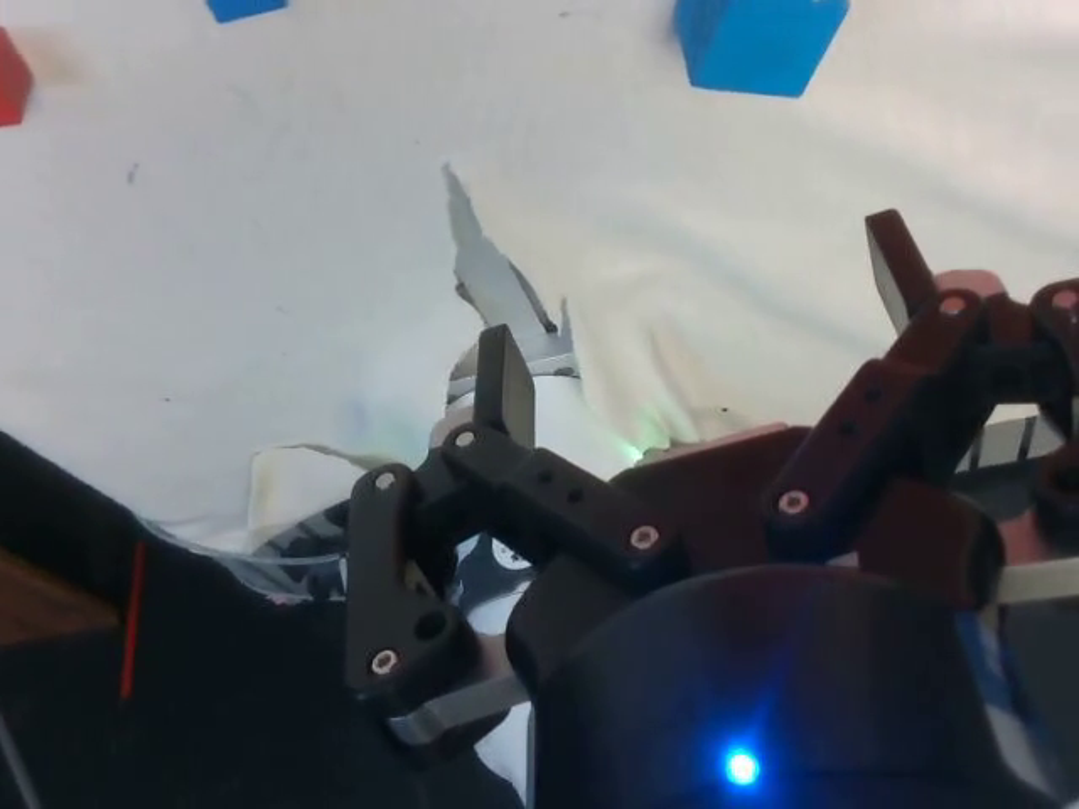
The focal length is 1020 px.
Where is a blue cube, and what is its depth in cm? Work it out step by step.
Location: (759, 39)
Edge pixels: (681, 48), (828, 48)
Size in the image = 828 − 681 = 147 px
Actual size ≈ 5.9 cm
Depth = focal length × actual size ÷ size in the image = 1020 × 5.9 ÷ 147 = 40.9 cm
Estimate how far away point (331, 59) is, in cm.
46.0
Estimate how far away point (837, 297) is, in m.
0.645
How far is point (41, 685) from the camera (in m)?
1.106
